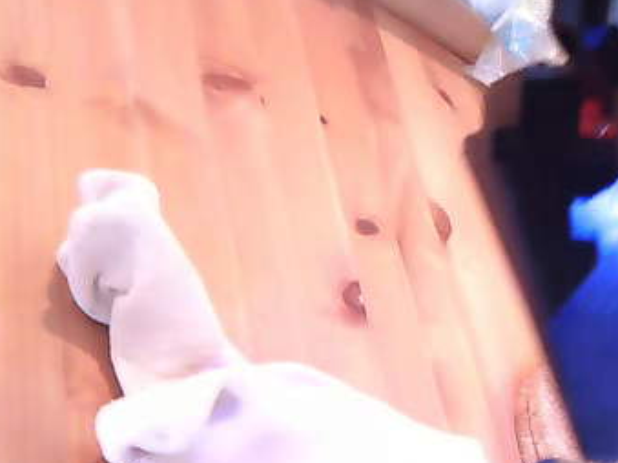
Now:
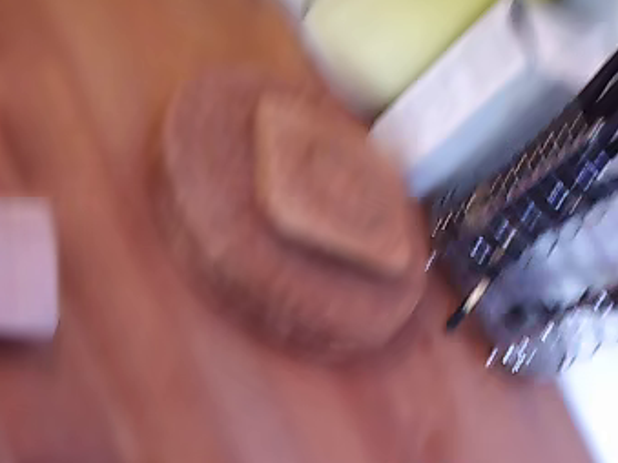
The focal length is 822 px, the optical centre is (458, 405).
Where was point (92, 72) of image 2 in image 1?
[482, 336]
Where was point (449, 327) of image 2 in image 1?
out of view
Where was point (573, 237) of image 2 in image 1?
out of view
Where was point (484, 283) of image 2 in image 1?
out of view
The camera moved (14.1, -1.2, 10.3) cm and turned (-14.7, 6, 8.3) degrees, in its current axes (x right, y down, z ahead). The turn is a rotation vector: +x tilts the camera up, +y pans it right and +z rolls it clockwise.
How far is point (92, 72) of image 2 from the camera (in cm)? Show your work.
In image 1: (482, 336)
Lens distortion: small
Without the rotation = (482, 336) rotated by (14.7, -6, -8.3) degrees = (368, 117)
Shift in x = 368 - 92 = 276 px
Pixels from centre = 368 - 458 = -90 px
Depth = (focal length * move right - pixels from centre * move ahead) / shift = (822 * 14.1 - (-90) * 10.3) / 276 = (11590.2 - (-927)) / 276 = 12517.2 / 276 = 45.4 cm
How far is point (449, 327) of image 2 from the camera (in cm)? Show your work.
In image 1: out of view, so can't triangulate
Depth ≈ 58.6 cm
